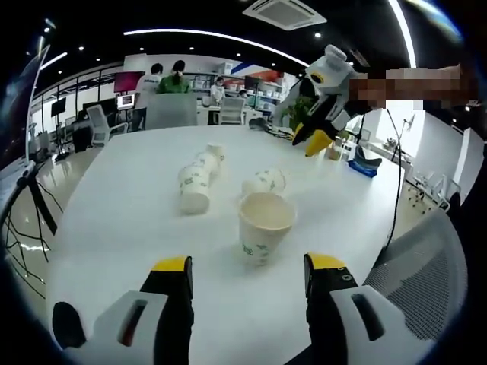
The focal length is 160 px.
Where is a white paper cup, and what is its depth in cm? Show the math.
Location: (195, 186)
Edges: (195, 176), (195, 214)
Size in pixels = 214 - 176 = 38 px
True size ≈ 7.2 cm
Depth = focal length × true size / size in pixels = 160 × 7.2 / 38 = 30.3 cm
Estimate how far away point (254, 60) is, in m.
4.23
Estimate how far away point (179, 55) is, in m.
3.16
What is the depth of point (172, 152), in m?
0.57
